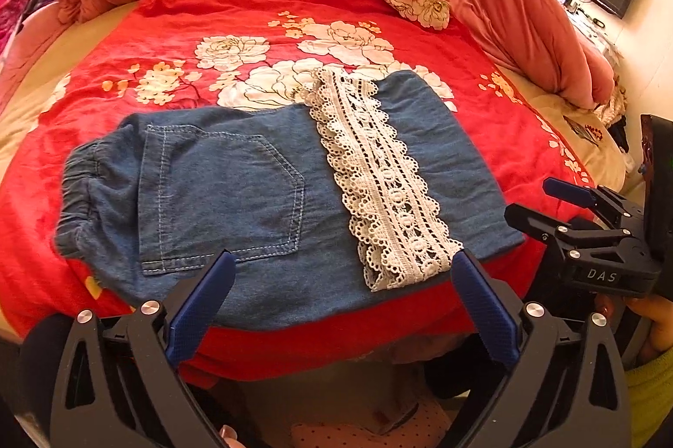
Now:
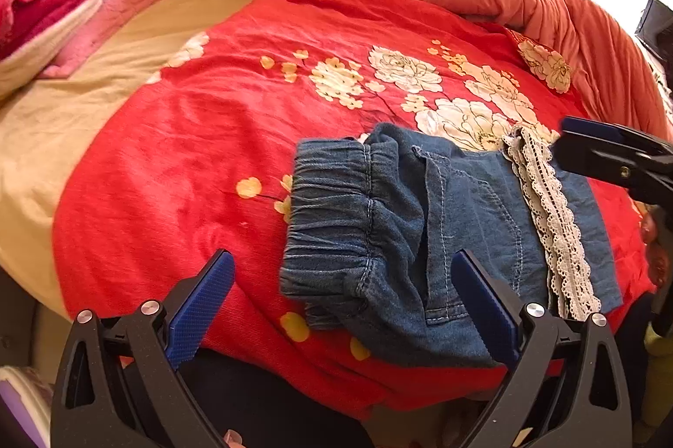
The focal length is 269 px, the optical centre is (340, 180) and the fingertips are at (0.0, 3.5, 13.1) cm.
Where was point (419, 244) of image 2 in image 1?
[130, 206]
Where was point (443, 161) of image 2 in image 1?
[181, 130]
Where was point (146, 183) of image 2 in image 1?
[20, 206]
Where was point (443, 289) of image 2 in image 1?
[156, 243]
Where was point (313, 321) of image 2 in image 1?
[98, 281]
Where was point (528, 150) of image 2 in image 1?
[329, 89]
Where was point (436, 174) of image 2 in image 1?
[157, 144]
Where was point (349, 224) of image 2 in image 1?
[79, 199]
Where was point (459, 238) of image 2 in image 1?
[183, 196]
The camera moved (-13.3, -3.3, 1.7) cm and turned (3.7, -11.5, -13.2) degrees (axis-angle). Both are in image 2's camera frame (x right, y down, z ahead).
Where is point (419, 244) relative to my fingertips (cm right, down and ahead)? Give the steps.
Same point in image 1: (130, 206)
Lens distortion: too large to triangulate
Estimated depth: about 12.0 cm
Right of the camera: about 3.7 cm
Down from the camera: about 3.0 cm
Offset = (right, down, depth) - fingertips = (3.7, 3.0, 12.0) - (0.0, 3.5, 13.1) = (3.7, -0.5, -1.1) cm
Is that point where the fingertips would close? maybe
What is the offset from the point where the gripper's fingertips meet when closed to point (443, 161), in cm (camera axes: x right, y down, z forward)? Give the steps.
Same point in image 1: (181, 130)
Lens distortion: too large to triangulate
Estimated depth: about 16.6 cm
Right of the camera: about 6.7 cm
Down from the camera: about -1.2 cm
Offset = (right, down, depth) - fingertips = (6.7, -1.2, 16.6) - (0.0, 3.5, 13.1) = (6.7, -4.7, 3.5) cm
Is that point where the fingertips would close? no
